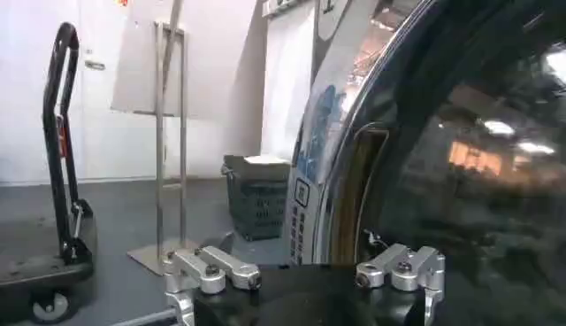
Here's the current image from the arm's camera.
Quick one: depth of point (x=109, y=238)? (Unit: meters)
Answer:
The camera is 1.54 m from point (x=109, y=238).
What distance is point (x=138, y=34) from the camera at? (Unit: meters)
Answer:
It's roughly 1.16 m from the lens.
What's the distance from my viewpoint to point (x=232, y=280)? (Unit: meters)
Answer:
Maybe 0.13 m.
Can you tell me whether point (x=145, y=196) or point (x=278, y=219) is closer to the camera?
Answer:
Point (x=278, y=219) is closer.
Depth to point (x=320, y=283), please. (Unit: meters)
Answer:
Point (x=320, y=283) sits about 0.14 m away.
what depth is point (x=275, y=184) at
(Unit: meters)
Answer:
1.66 m, roughly.
